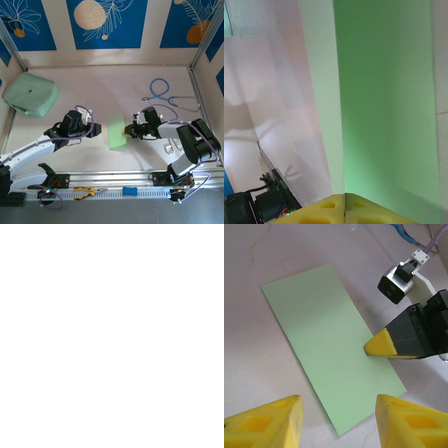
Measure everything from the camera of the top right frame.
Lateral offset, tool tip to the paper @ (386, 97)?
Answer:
2 centimeters to the right.
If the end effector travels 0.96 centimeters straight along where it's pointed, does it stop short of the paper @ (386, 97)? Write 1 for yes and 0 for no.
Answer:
1
